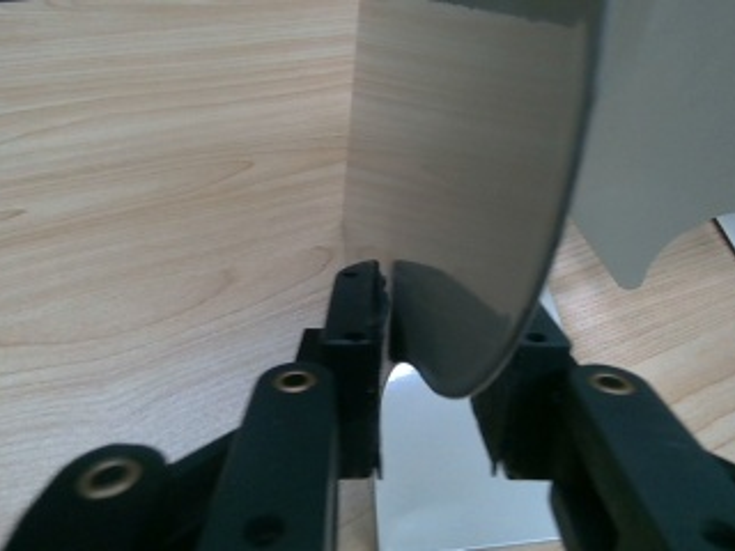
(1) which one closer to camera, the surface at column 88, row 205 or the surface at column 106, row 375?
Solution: I'd say the surface at column 106, row 375.
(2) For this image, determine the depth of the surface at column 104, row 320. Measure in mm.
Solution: Around 184 millimetres.
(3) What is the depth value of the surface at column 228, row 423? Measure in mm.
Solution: Maybe 167 millimetres.
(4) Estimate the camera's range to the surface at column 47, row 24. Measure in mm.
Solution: 289 millimetres.
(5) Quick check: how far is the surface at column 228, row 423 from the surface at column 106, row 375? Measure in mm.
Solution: Close to 46 millimetres.
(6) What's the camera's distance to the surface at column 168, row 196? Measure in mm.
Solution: About 222 millimetres.
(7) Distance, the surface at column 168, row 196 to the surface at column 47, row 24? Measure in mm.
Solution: roughly 162 millimetres
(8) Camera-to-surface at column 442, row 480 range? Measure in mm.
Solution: Roughly 164 millimetres.
